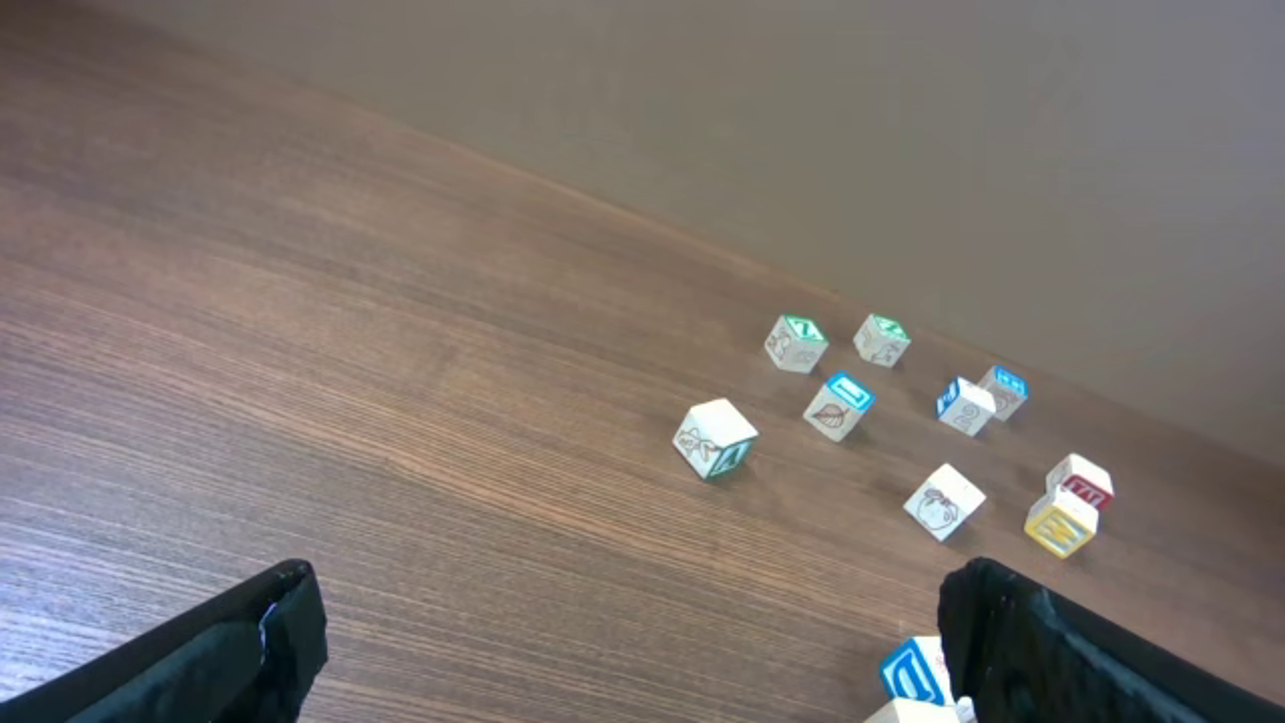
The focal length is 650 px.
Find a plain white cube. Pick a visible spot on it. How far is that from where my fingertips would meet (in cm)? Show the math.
Where the fingertips would meet: at (638, 594), depth ≈ 9.5 cm
Plain white cube: at (948, 499), depth ≈ 39.0 cm
Ahead = object depth - fingertip depth = 39.0 - 9.5 = 29.5 cm
Right of the fingertips ≈ 18.4 cm
Down from the fingertips ≈ 4.8 cm
Straight-line distance = √(ahead² + right² + down²) = √(29.5² + 18.4² + 4.8²) = 35.1 cm
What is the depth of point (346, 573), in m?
0.250
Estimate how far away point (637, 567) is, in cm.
30.2
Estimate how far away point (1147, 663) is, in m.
0.064
